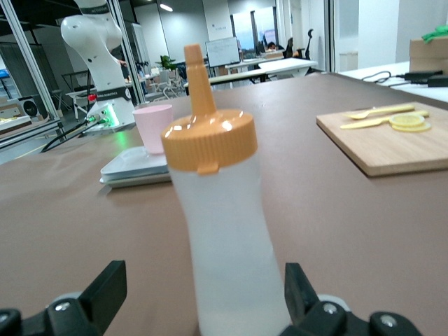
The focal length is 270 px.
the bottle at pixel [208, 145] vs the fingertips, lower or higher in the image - Higher.
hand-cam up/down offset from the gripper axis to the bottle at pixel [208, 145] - 7.5cm up.
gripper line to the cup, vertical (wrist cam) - 11.2cm up.
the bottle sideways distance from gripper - 0.3cm right.
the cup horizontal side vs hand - Left.
